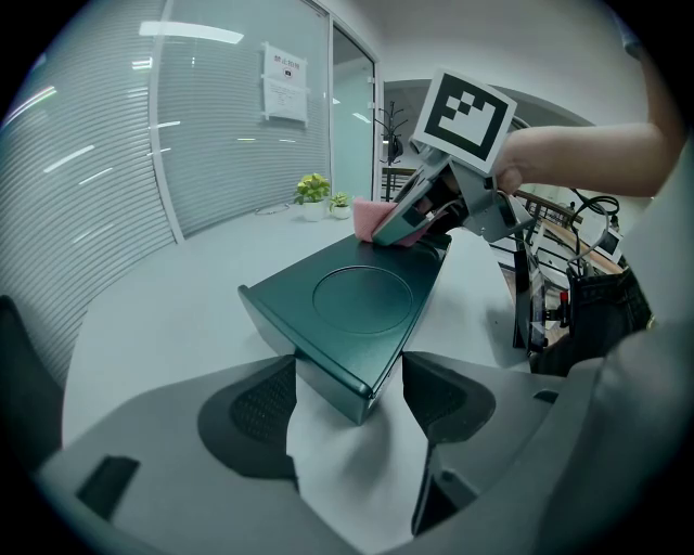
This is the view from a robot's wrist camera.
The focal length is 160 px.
Query: Please determine whether the dark green flat rectangular box seen at (358, 298) is closer to the camera than the point at (355, 205). Yes or no?
Result: Yes.
Query: From this vantage point, how far off is the point at (411, 398) (millimetres)? Leave out the unit.
Result: 74
Query: What's the distance to the point at (450, 319) from the camera position (millimetres)? Leave out the unit.
Result: 192
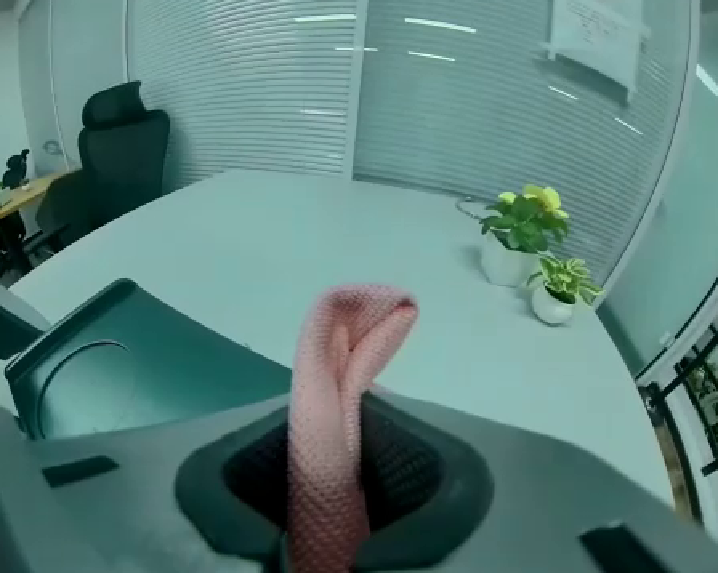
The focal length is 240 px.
Query: Please determine whether the cloth seen at (334, 442) is closer to the camera than the box seen at (125, 364). Yes or no?
Result: Yes.
Query: From this vantage point, how far off is the point at (524, 312) (millimetres)? Leave out the unit.
Result: 306
Query: What's the distance to the point at (250, 80) from the camera position (millimetres)? Leave out the unit.
Result: 583
